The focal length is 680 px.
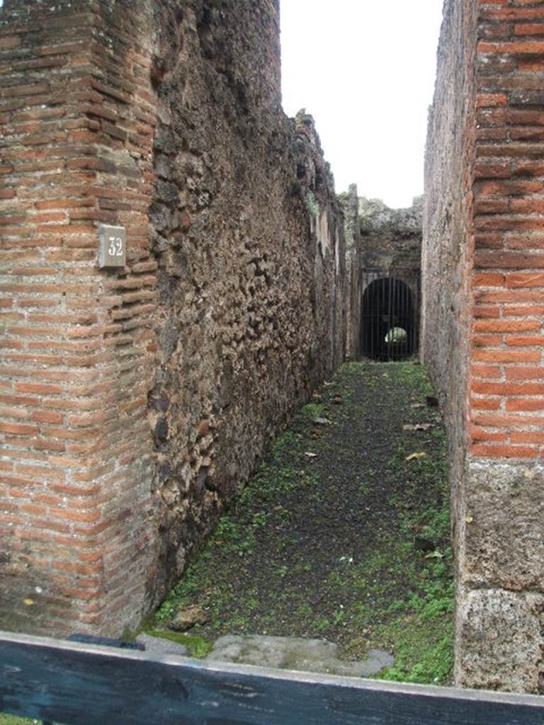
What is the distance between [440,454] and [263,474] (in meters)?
1.76

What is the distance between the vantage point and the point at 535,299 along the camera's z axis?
285 centimetres

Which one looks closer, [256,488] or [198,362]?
[198,362]

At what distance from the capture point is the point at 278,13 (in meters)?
7.48

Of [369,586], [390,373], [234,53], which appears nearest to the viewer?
[369,586]

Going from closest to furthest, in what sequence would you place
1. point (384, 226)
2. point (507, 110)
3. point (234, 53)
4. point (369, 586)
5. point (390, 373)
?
1. point (507, 110)
2. point (369, 586)
3. point (234, 53)
4. point (390, 373)
5. point (384, 226)

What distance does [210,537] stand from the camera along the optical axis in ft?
15.7

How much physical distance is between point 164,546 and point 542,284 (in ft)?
8.25

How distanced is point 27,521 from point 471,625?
6.83ft

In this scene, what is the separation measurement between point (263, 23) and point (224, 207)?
8.45ft

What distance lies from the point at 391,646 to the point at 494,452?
1.29 m

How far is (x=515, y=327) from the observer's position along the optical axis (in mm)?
2869

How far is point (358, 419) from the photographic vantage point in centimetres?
848

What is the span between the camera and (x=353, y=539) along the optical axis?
480 centimetres

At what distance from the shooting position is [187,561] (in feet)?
14.2

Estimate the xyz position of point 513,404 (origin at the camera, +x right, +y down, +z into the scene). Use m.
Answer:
(1.02, 0.18, 2.87)

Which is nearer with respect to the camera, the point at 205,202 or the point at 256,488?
the point at 205,202

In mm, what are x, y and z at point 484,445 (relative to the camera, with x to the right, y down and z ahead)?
(912, 357, 2896)

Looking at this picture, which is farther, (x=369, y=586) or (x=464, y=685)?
(x=369, y=586)

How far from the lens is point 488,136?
2.87 metres

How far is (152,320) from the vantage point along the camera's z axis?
3734 millimetres

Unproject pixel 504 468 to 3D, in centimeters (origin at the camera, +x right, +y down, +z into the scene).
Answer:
(99, 45, 289)

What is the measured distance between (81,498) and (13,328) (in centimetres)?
86
